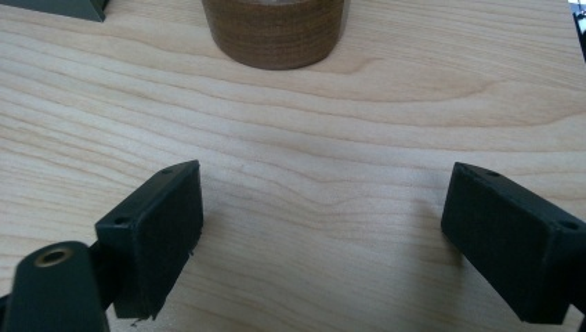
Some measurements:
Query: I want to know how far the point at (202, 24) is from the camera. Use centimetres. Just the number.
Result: 15.0
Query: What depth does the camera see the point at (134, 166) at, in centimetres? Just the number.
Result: 11.3
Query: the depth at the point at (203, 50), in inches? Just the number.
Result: 5.5
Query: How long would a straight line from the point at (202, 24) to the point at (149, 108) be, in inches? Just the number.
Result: 2.2
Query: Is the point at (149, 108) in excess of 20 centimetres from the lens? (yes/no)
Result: No.
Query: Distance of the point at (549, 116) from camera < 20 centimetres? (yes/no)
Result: Yes.
